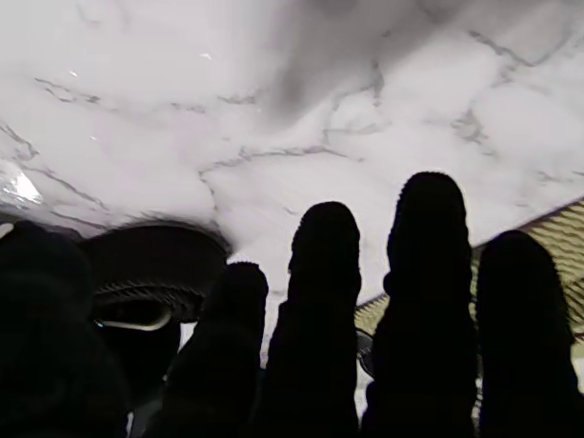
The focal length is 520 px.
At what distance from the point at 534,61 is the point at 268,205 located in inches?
4.89

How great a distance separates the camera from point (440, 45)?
0.157 m

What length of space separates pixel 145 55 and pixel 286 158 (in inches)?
2.66

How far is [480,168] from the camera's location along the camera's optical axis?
207 millimetres

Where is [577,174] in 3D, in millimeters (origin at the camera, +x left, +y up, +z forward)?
(-113, 18, 206)

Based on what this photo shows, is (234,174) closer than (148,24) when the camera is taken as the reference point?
No

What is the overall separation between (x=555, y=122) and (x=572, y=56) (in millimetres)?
30

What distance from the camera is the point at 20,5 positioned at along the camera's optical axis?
6.08 inches

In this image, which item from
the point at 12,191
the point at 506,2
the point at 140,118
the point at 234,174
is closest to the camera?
the point at 506,2

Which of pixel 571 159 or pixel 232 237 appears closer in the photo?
pixel 571 159

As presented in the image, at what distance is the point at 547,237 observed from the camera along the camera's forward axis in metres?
0.231

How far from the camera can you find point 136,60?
0.170 metres

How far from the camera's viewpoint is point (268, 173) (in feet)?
0.717

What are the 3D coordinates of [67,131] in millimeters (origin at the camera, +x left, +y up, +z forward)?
(89, 34, 204)

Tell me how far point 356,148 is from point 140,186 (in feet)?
0.327

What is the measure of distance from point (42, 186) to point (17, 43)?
3.46 inches

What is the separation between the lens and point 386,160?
0.676 feet

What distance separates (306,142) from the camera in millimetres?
200

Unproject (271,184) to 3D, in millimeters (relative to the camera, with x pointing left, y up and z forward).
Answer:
(9, 15, 225)

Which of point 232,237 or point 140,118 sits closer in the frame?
point 140,118

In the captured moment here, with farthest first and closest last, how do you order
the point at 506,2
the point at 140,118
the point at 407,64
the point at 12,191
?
the point at 12,191, the point at 140,118, the point at 407,64, the point at 506,2

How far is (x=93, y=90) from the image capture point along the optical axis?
0.184 m

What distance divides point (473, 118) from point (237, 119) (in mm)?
84
